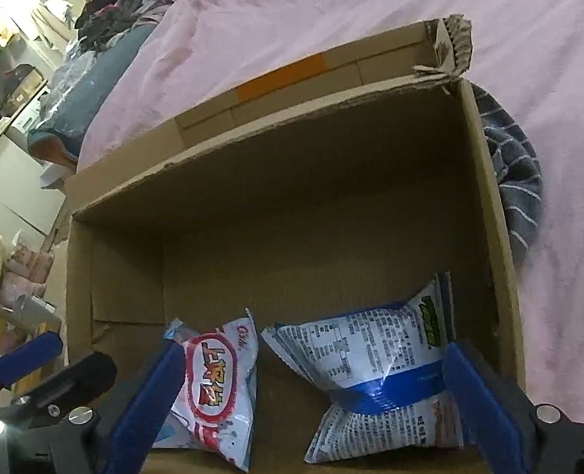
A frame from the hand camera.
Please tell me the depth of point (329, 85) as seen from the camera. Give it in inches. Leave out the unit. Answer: 12.1
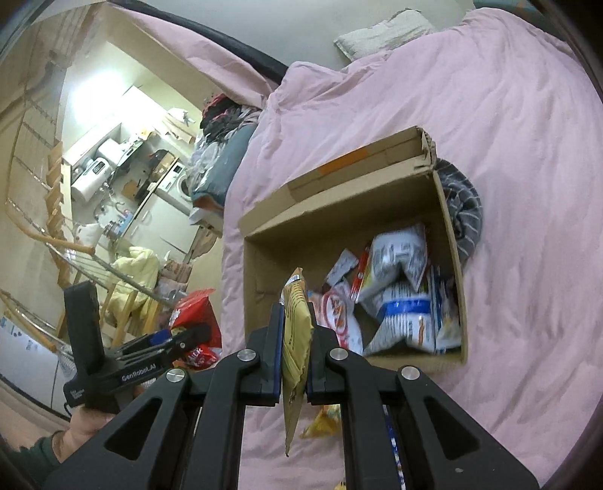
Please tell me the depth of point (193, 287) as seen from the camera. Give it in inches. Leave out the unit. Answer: 82.3
